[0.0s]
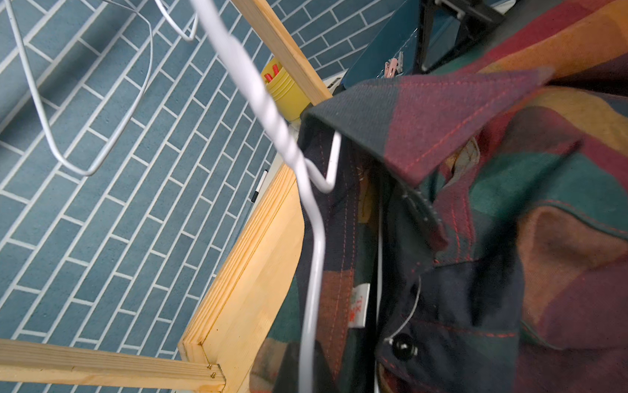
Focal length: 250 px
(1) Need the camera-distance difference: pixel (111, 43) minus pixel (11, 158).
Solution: 0.097 m.
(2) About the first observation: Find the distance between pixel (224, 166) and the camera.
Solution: 0.656 m.
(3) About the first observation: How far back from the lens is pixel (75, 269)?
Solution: 0.444 m.
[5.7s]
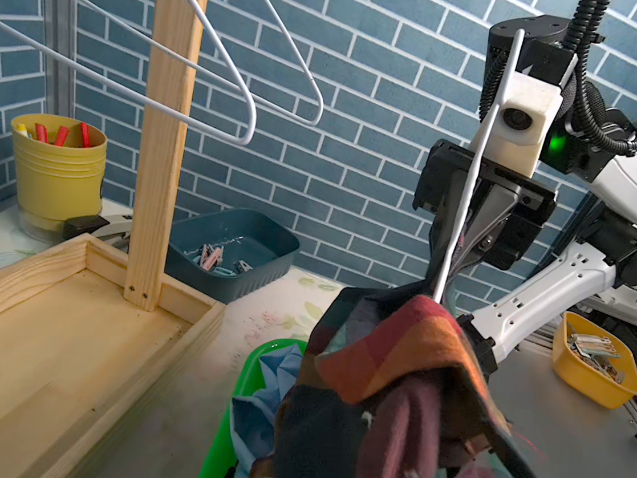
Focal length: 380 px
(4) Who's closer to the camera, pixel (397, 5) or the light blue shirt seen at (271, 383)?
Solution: The light blue shirt seen at (271, 383).
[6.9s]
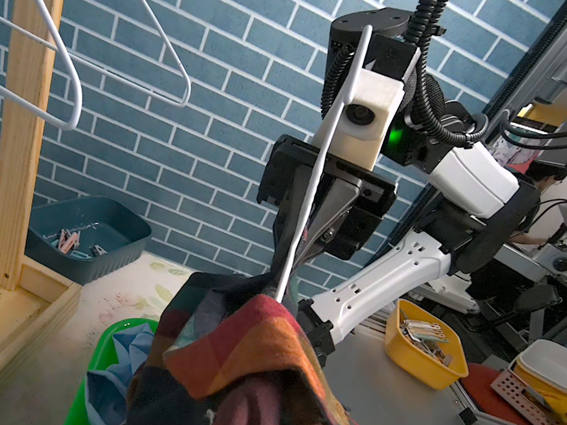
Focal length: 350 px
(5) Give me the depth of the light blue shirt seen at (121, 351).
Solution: 0.357 m.
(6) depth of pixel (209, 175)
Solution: 0.765 m.
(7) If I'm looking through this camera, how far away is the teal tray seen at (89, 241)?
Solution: 0.650 m.
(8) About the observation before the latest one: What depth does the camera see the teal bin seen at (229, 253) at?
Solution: 0.758 m.
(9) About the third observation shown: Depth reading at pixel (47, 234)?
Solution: 0.592 m.
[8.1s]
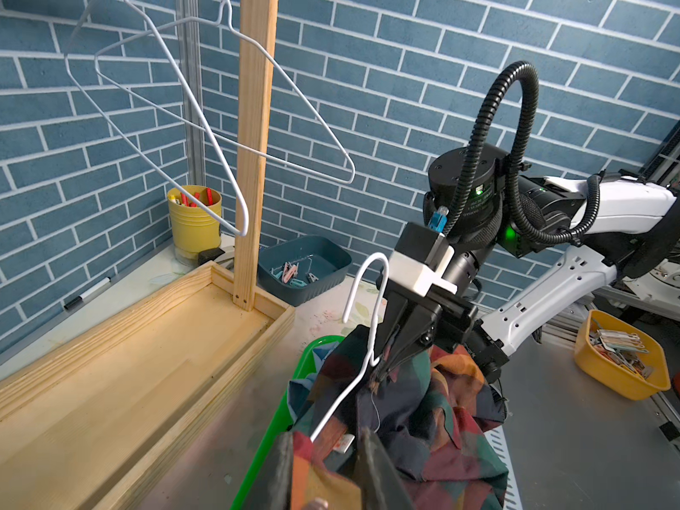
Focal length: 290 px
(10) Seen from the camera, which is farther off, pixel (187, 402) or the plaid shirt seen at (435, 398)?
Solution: Pixel (187, 402).
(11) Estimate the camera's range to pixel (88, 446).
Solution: 0.347 m.
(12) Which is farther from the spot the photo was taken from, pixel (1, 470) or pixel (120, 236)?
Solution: Pixel (120, 236).
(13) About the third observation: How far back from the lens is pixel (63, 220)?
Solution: 0.625 m.
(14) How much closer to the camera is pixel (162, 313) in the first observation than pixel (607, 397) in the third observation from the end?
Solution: 0.186 m.
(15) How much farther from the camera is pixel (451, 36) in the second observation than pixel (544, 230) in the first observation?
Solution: 0.569 m.
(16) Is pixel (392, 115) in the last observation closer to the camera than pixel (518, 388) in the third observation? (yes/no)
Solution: Yes.
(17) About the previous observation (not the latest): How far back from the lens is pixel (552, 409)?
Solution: 1.233 m.
